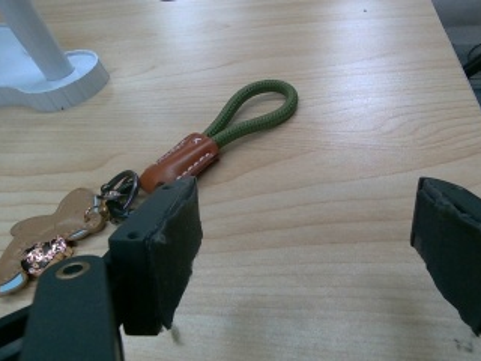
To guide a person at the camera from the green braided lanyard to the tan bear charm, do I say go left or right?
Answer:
left
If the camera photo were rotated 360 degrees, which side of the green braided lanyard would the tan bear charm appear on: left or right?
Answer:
left
